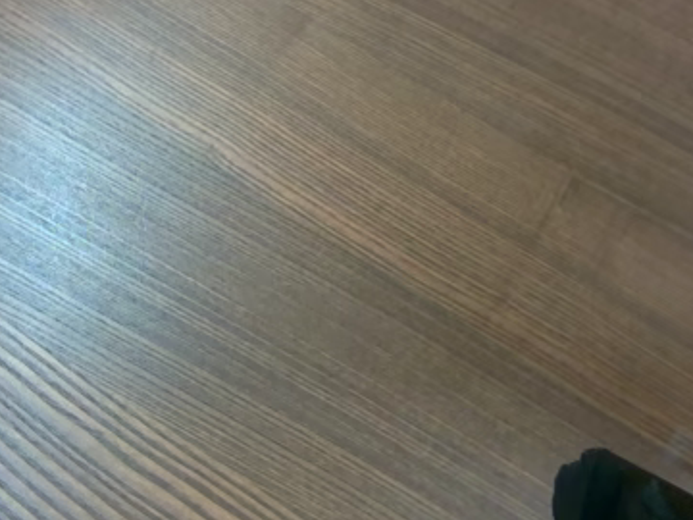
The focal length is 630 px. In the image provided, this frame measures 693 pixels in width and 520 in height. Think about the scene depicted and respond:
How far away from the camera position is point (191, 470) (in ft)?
0.901

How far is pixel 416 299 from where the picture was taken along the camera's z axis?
314 mm

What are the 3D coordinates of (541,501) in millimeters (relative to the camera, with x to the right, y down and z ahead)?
(89, 112, 301)

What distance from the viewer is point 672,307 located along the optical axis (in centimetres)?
33.8

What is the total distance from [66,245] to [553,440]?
25.1cm

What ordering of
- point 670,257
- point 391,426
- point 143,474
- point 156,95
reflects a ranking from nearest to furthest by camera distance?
point 143,474
point 391,426
point 156,95
point 670,257

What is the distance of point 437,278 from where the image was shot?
12.58 inches

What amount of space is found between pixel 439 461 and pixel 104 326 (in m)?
0.169

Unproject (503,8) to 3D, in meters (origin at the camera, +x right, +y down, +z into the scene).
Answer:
(0.088, -0.144, 0.370)

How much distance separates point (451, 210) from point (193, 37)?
16.5 cm

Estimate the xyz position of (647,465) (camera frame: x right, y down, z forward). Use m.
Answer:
(0.142, 0.098, 0.314)

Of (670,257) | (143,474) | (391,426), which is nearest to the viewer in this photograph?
(143,474)

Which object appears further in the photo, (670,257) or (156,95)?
(670,257)

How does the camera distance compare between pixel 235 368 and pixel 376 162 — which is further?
pixel 376 162

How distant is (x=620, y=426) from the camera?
317 millimetres

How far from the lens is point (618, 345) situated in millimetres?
327

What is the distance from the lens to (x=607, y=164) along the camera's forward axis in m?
0.354

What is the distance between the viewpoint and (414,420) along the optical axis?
11.78 inches

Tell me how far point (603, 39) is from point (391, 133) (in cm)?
14.2

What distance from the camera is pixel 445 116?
0.344 m

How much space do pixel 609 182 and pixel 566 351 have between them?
9.7 cm

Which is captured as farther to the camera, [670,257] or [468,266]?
[670,257]

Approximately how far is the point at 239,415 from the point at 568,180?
21.1 cm
